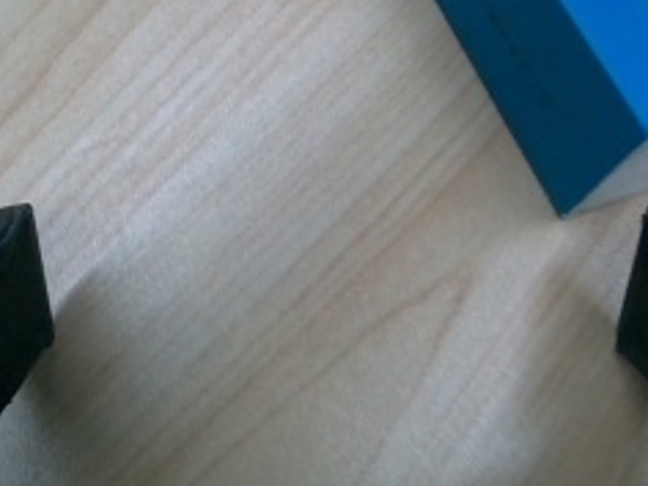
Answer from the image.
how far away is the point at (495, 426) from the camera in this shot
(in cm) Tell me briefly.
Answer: Approximately 9.3 centimeters.
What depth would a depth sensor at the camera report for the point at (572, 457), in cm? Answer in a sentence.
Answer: It's roughly 9.2 centimeters from the lens.
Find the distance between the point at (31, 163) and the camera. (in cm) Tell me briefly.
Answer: Looks like 10.3 centimeters.
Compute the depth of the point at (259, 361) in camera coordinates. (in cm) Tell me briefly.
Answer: Maybe 9.4 centimeters.
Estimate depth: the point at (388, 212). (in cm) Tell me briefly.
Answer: Looks like 10.4 centimeters.
